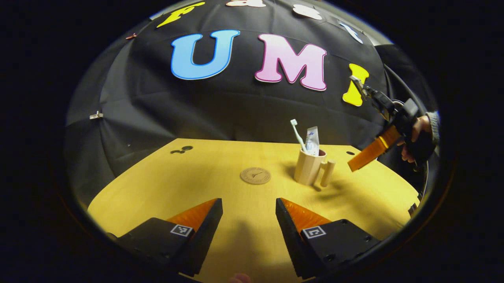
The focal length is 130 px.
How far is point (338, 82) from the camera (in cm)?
47.7
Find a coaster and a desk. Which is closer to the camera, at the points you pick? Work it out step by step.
Coaster: pixel (256, 176), depth ≈ 34.5 cm
Desk: pixel (189, 185), depth ≈ 27.8 cm
Comparison: 27.8 < 34.5
Closer to the camera: desk
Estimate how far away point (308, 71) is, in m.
0.46
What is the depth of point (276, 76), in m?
0.47
